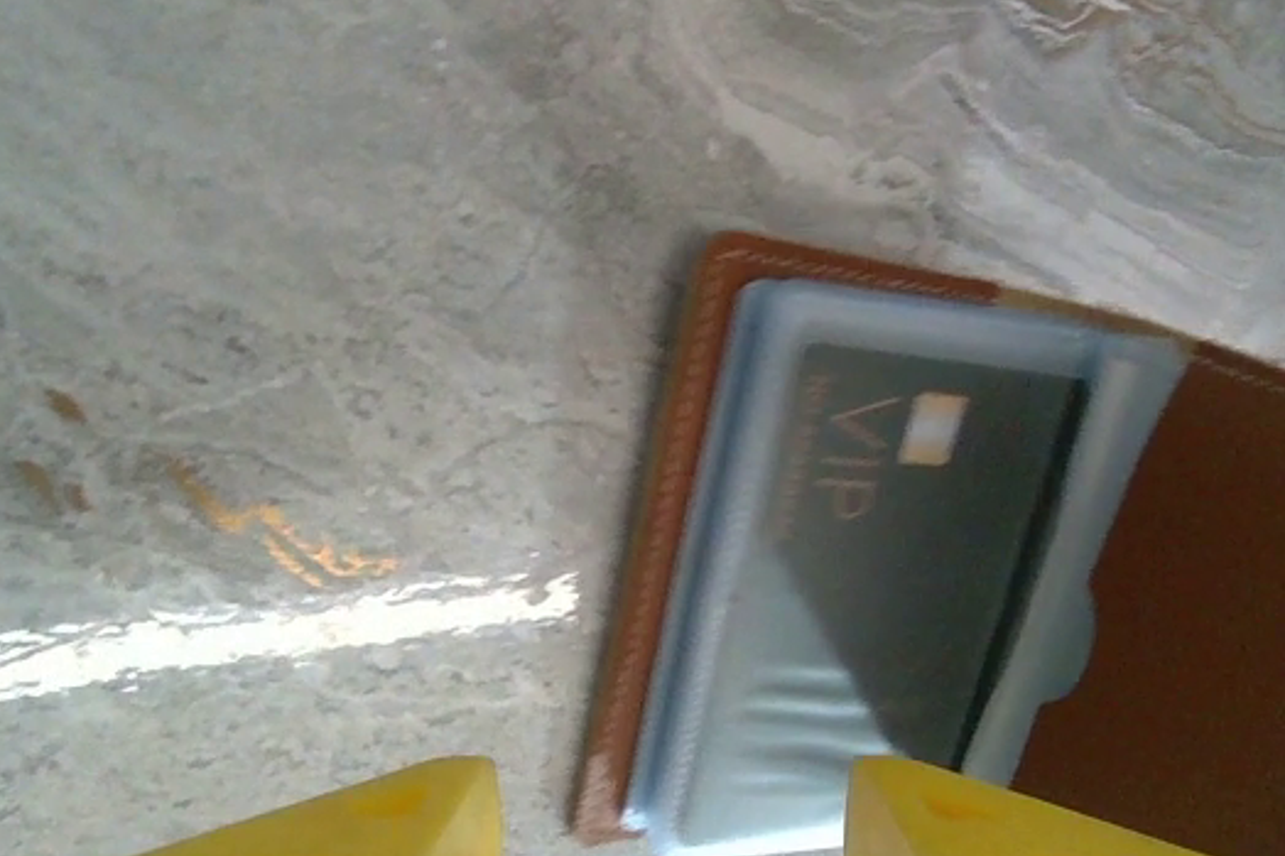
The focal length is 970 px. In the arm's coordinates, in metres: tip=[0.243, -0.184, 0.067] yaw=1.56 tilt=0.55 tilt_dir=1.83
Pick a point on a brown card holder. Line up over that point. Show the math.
Brown card holder: at (1244, 722)
Where the gripper would land: (475, 587)
Offset right in the picture ≈ 0.076 m
Offset up in the picture ≈ -0.009 m
Picture right, in the arm's axes = (cos(yaw), sin(yaw)) = (cos(1.56), sin(1.56)) = (0.011, 1.000)
Picture up, in the arm's axes = (-sin(yaw), cos(yaw)) = (-1.000, 0.011)
Move = offset right * picture right + offset up * picture up = 0.076 * (0.011, 1.000) + (-0.009) * (-1.000, 0.011) = (0.010, 0.076) m
Goal = tip + move = (0.243, -0.184) + (0.010, 0.076) = (0.253, -0.108) m
Length of the move = sqrt(0.010^2 + 0.076^2) = 0.077 m
Lined up already (within 0.02 m)? 0.077 >= 0.02, so no
